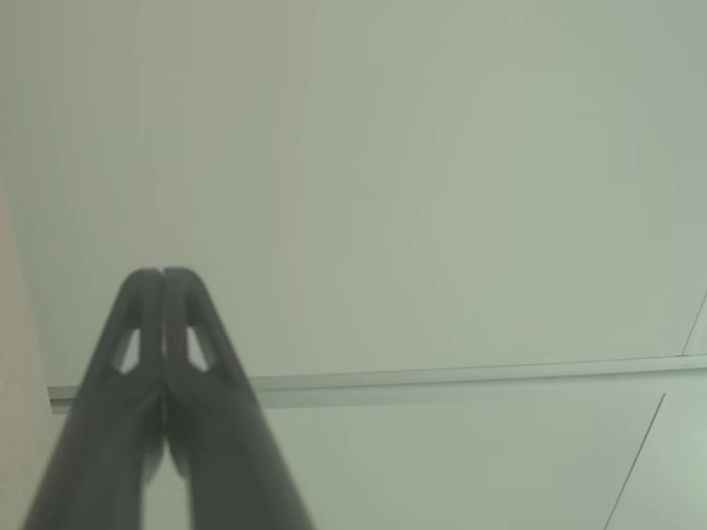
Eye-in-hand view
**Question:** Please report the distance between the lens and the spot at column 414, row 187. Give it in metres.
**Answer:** Approx. 0.690 m

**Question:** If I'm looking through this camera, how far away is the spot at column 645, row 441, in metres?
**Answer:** Approx. 0.923 m

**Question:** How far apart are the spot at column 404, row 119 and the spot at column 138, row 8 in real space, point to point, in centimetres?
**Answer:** Approx. 27.4 cm

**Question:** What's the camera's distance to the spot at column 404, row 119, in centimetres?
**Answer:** Approx. 64.8 cm

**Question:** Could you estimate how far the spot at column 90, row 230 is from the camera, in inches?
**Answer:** Approx. 26.1 in

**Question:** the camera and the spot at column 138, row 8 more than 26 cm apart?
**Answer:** Yes

